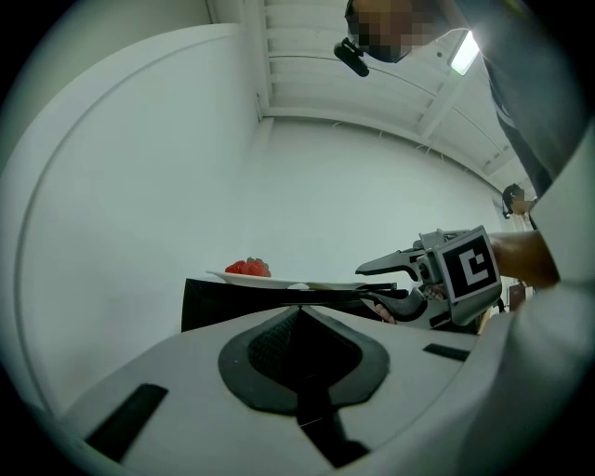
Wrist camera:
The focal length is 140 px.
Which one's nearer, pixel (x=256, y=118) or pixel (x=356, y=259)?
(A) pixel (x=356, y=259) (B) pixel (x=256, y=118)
(A)

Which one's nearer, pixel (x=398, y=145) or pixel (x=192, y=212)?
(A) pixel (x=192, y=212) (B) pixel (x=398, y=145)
(A)

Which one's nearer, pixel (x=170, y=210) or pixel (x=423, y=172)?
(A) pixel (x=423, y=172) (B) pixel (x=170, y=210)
(B)

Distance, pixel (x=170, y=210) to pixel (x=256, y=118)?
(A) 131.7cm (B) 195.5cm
(A)

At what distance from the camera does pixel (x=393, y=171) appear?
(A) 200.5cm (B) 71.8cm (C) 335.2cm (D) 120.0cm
(D)

